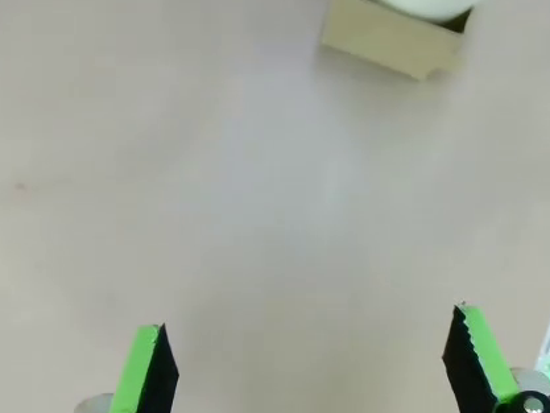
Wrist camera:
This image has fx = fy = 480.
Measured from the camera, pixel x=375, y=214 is 13.5 in away.
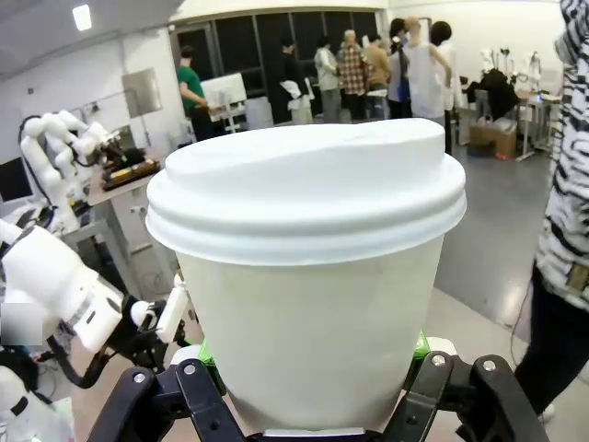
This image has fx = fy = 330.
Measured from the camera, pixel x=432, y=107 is 109.1 in away.
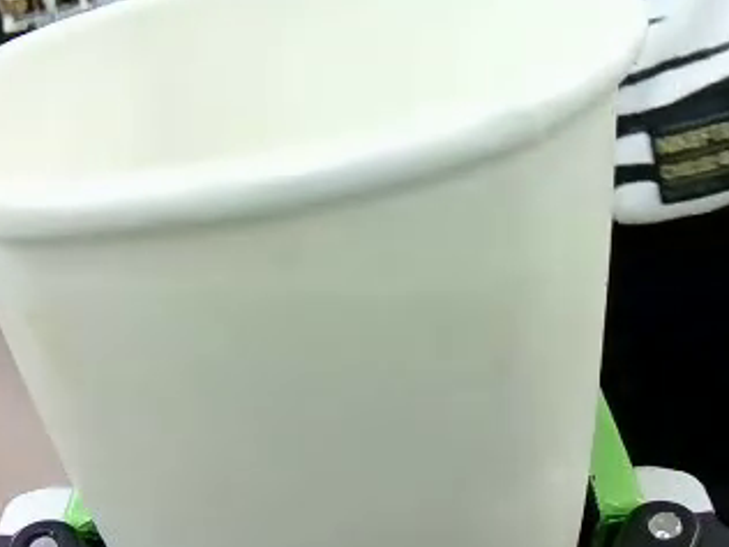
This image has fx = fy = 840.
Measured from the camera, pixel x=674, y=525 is 4.2 in away.
